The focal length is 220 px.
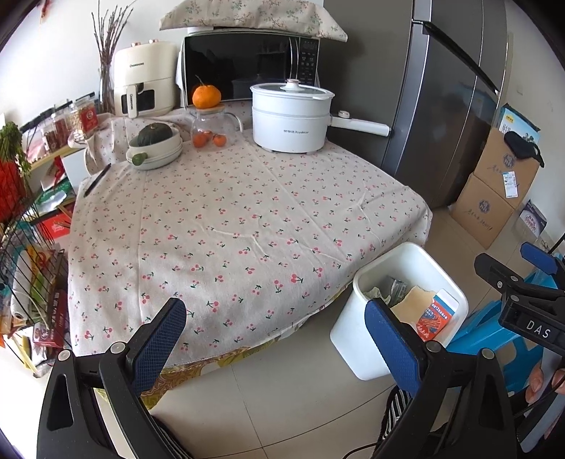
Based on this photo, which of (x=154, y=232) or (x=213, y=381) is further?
(x=213, y=381)

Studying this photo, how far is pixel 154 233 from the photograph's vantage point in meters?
0.345

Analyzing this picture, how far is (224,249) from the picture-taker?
1.102 feet

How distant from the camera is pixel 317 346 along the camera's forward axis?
507 millimetres

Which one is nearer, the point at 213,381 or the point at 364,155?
the point at 213,381

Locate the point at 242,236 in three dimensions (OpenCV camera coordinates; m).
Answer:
(-0.065, 0.011, 0.360)

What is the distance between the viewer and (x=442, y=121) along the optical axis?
0.588m

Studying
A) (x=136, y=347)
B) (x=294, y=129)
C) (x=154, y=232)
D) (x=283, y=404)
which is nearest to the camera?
(x=136, y=347)

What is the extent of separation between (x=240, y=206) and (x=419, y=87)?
62.2 cm

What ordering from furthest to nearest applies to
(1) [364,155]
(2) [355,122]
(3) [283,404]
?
(1) [364,155] > (2) [355,122] > (3) [283,404]

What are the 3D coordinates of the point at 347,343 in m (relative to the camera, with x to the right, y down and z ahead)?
(0.152, 0.259, 0.447)

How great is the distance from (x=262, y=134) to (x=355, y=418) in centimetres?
78.9

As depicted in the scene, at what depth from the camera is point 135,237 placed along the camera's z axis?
330 millimetres

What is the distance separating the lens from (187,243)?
0.337 m

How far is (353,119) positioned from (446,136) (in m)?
0.448

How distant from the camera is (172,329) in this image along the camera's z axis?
0.088 metres

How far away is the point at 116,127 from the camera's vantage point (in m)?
0.529

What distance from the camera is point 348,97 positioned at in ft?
2.439

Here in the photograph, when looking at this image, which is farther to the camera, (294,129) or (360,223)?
(294,129)

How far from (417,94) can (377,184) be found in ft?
1.117

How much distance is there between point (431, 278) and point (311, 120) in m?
0.485

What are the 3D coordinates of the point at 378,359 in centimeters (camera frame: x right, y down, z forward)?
(19.4, 25.9, 36.0)

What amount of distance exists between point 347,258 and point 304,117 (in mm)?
375
